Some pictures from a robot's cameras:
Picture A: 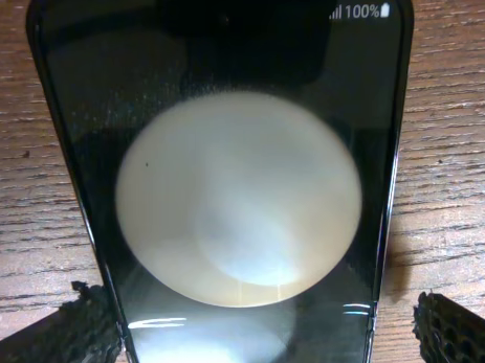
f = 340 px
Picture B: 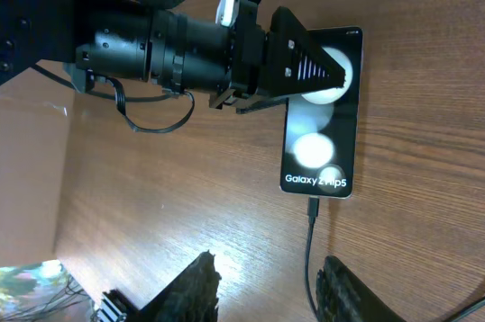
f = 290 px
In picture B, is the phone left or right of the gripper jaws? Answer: Right.
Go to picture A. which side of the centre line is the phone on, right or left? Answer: Left.
